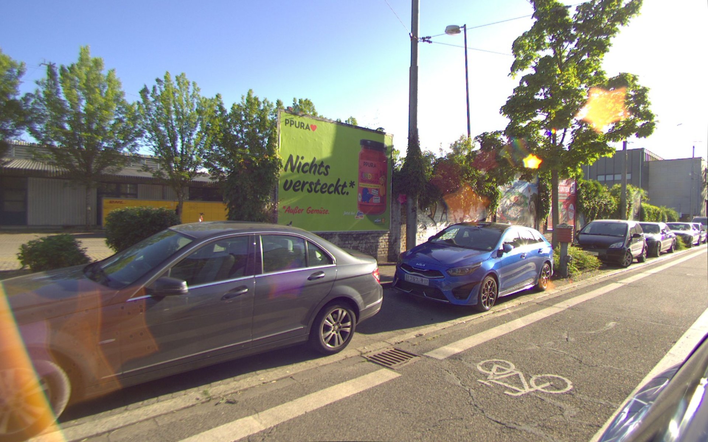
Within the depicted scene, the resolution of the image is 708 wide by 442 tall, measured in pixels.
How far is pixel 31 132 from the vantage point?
19.8 meters

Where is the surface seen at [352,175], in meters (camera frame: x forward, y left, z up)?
(9.41, -0.09, 1.01)

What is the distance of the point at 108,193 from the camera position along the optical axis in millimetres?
25613

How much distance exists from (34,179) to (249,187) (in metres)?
23.7

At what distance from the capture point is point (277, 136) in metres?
7.95

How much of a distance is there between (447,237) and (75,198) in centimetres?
2613

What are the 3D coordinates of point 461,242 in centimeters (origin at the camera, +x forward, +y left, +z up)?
(715, -218, -48)

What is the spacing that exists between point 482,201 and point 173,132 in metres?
18.2

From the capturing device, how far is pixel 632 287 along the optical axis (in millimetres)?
8281

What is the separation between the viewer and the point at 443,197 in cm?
1179

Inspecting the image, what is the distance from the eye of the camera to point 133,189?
26579 mm

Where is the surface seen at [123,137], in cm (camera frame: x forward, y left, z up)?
(2081, 1284, 434)

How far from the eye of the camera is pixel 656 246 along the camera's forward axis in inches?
614

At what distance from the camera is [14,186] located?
22473mm

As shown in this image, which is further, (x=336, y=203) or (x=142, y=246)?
(x=336, y=203)

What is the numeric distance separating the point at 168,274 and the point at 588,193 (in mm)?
21870

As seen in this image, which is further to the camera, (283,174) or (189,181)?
(189,181)

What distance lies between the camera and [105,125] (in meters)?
19.5

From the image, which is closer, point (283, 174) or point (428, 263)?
point (428, 263)

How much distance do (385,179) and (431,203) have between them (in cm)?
198

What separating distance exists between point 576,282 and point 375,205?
5219mm

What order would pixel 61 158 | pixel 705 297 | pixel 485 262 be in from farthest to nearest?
1. pixel 61 158
2. pixel 705 297
3. pixel 485 262

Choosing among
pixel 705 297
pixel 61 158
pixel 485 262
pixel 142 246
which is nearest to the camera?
pixel 142 246
